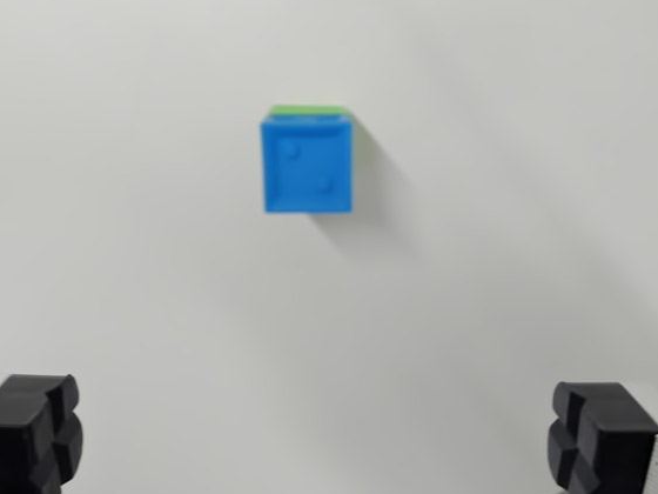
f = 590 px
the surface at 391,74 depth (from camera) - 43.6 centimeters
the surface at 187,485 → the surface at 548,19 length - 48.3 centimeters
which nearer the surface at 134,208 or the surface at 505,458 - The surface at 134,208
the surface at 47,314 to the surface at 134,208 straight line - 11.8 centimeters
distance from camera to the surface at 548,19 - 42.7 centimeters
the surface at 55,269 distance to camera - 47.6 centimeters
